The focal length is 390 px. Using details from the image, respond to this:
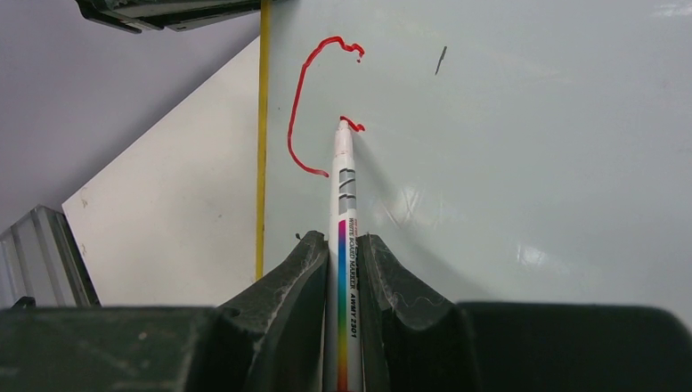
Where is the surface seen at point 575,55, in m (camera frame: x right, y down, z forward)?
(0.071, -0.044, 0.118)

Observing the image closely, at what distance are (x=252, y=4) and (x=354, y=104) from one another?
0.079 meters

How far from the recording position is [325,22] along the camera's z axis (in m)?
0.173

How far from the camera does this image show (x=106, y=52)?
43.8 cm

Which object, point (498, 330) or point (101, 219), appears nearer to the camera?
point (498, 330)

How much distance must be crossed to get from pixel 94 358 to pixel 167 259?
1.298 ft

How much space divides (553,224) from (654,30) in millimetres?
66

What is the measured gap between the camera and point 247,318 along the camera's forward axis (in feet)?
0.230

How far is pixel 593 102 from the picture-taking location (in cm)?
11.9

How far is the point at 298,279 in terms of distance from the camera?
94 millimetres

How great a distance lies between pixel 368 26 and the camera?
0.160 meters

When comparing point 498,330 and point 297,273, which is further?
point 297,273

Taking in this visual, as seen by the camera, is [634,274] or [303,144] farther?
[303,144]

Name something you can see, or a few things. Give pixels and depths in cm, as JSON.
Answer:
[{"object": "whiteboard", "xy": [555, 159], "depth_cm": 13.1}, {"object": "rainbow-striped marker", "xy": [345, 203], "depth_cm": 14.0}]

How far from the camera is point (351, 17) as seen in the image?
16.4 cm

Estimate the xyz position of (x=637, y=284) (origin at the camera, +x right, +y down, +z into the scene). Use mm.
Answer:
(98, 30, 127)

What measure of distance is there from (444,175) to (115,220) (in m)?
0.413

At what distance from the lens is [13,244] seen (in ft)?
1.533
